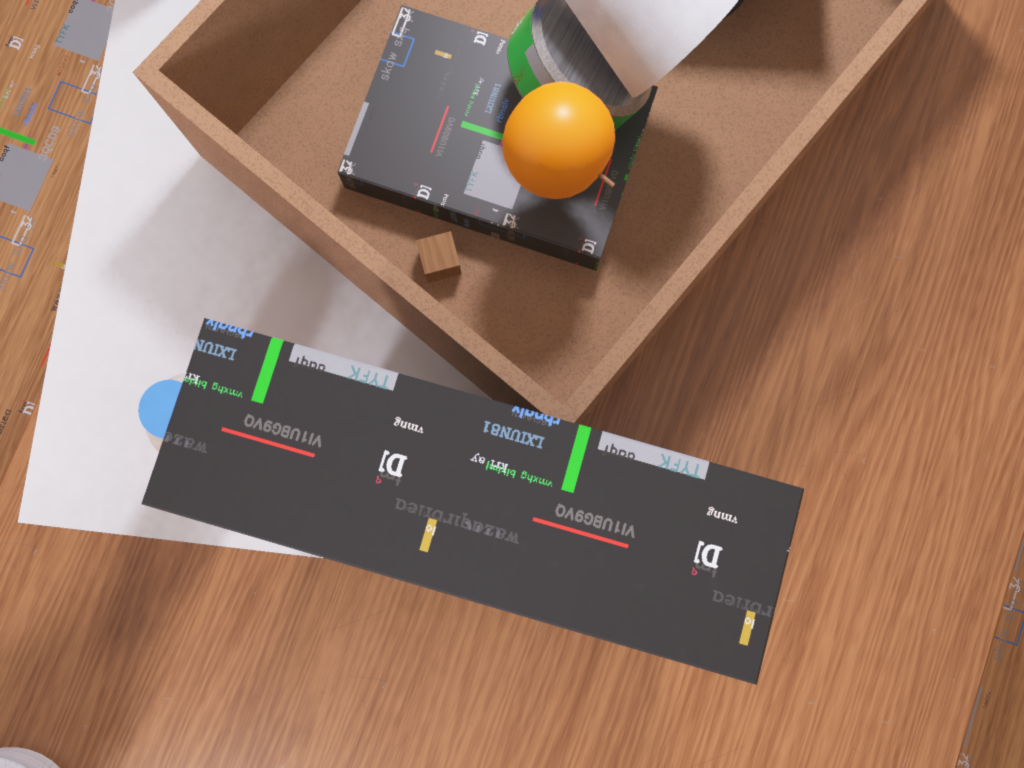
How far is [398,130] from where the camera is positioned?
631mm

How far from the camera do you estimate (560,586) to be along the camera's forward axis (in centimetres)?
31.8

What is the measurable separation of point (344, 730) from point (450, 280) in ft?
0.92

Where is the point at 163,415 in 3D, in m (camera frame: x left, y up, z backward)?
(0.176, -0.016, -0.514)

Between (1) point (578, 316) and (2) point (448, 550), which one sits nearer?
(2) point (448, 550)

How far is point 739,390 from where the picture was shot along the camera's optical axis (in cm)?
63.9

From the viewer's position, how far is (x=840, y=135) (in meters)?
0.66

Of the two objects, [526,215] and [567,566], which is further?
[526,215]

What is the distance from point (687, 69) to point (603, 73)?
0.365 ft

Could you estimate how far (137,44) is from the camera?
0.67m

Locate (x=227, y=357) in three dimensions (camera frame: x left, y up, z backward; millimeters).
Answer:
(92, 9, -329)

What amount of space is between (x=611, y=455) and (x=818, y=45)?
456mm

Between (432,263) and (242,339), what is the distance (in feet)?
0.99

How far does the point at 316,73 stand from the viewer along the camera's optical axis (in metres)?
0.67

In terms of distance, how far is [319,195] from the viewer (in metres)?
0.66

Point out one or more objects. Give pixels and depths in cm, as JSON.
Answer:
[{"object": "box", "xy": [477, 499], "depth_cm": 32.2}]

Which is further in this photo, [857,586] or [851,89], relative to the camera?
[857,586]

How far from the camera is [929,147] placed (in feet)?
2.17
